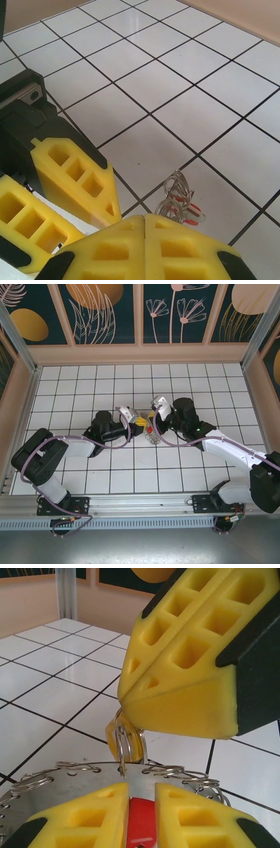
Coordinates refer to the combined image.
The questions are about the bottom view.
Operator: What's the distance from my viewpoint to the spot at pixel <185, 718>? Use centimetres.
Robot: 7.7
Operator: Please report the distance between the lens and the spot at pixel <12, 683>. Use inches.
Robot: 15.2
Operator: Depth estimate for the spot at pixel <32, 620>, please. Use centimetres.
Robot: 63.4
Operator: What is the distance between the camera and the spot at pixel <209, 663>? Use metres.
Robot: 0.064
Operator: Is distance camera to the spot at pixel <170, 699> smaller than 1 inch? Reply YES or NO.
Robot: NO
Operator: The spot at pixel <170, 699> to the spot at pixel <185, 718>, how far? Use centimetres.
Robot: 1.0
